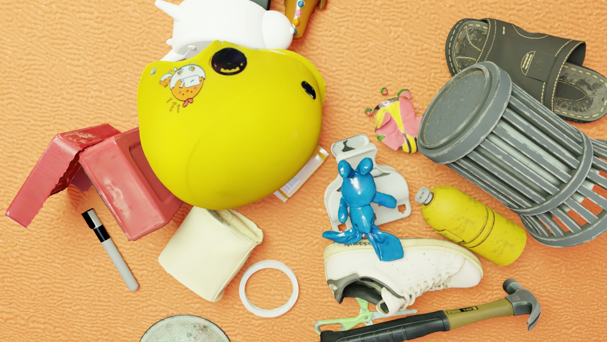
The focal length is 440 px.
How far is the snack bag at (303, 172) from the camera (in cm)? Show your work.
Edge pixels: (324, 149), (279, 198)
Actual size across the view ≈ 9.9 cm
Apparent size = √((324 − 279)² + (198 − 149)²) = 67 px
Depth = focal length × actual size / apparent size = 440 × 9.9 / 67 = 65.0 cm
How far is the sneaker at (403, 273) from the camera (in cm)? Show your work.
Edge pixels: (325, 278), (483, 274)
Actual size across the view ≈ 23.1 cm
Apparent size = √((483 − 325)² + (278 − 274)²) = 158 px
Depth = focal length × actual size / apparent size = 440 × 23.1 / 158 = 64.3 cm
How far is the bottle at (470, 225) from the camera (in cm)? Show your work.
Edge pixels: (416, 192), (521, 253)
Actual size across the view ≈ 18.1 cm
Apparent size = √((521 − 416)² + (253 − 192)²) = 121 px
Depth = focal length × actual size / apparent size = 440 × 18.1 / 121 = 65.8 cm
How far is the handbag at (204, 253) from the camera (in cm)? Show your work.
Edge pixels: (238, 212), (186, 287)
Actual size across the view ≈ 13.4 cm
Apparent size = √((238 − 186)² + (287 − 212)²) = 91 px
Depth = focal length × actual size / apparent size = 440 × 13.4 / 91 = 64.8 cm
